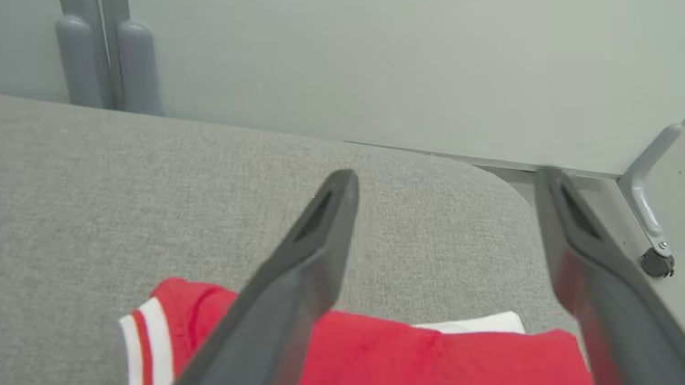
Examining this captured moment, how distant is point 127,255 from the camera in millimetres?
269

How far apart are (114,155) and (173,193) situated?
49 mm

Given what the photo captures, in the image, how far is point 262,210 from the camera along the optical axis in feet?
1.008

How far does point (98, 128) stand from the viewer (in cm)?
32.9

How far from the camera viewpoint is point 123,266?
0.867 feet

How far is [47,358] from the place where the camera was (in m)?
0.230

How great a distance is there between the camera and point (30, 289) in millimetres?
246

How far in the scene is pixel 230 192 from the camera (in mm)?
314

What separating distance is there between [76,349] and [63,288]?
0.108 feet

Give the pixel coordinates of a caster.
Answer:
[654,262]

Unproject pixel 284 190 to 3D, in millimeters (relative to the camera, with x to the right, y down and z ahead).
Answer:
(-38, -2, 325)

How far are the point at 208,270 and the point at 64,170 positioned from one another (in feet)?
0.358

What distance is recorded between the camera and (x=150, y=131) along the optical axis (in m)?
0.338

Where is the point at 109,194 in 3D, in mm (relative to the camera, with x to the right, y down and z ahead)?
(-134, 0, 292)
